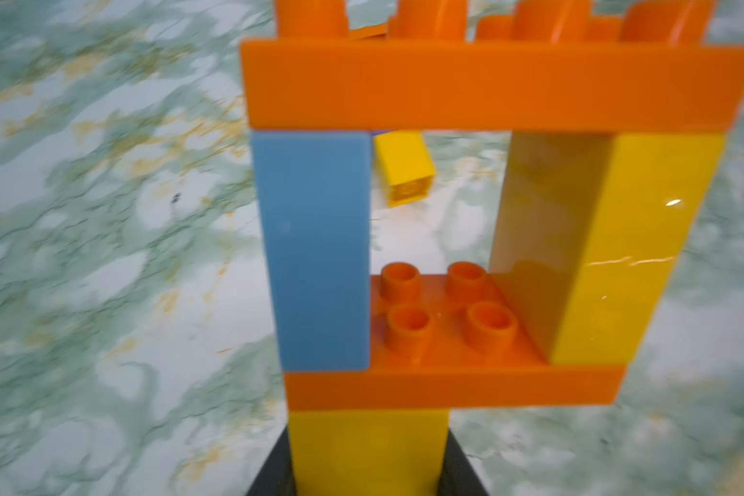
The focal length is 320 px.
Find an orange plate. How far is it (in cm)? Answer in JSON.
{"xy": [452, 376], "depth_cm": 6.0}
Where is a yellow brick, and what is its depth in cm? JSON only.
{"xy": [368, 456], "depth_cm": 6.8}
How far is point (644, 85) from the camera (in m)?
0.047
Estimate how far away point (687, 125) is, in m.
0.048
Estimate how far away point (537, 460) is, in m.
0.185
